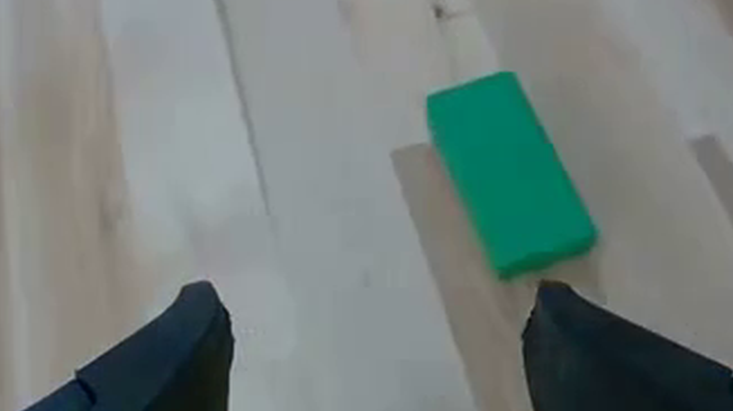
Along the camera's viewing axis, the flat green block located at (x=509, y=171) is 22.0 cm out.
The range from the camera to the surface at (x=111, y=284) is 22.7 cm.
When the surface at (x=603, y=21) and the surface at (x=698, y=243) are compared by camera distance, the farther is the surface at (x=603, y=21).
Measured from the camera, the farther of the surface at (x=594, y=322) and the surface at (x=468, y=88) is the surface at (x=468, y=88).
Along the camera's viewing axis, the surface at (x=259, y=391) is 21.0 cm out.
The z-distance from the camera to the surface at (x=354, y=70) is 25.4 cm.
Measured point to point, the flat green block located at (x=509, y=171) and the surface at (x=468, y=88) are 3.2 cm apart.
